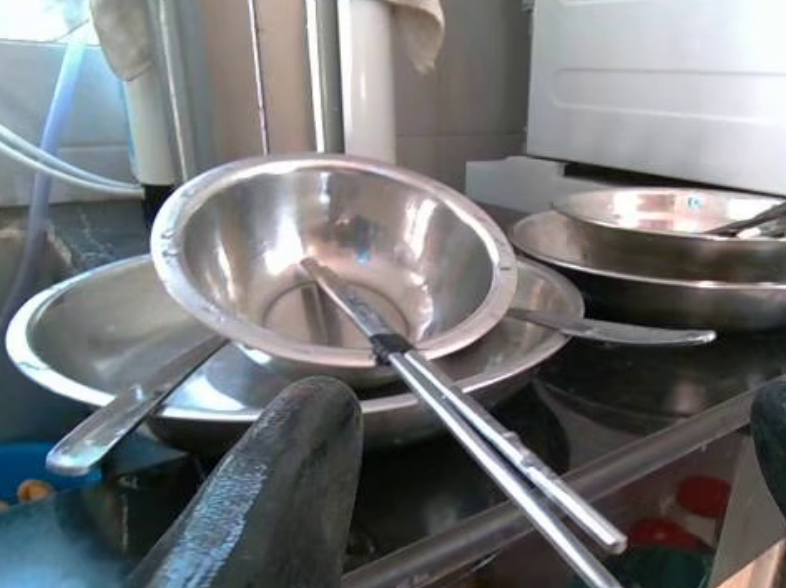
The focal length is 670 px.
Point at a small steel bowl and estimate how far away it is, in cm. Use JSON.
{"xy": [422, 253], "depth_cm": 27.2}
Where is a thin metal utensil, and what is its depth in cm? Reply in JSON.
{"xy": [484, 439], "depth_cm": 15.0}
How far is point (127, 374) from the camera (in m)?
0.224
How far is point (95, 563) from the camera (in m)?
0.158
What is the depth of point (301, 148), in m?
0.408
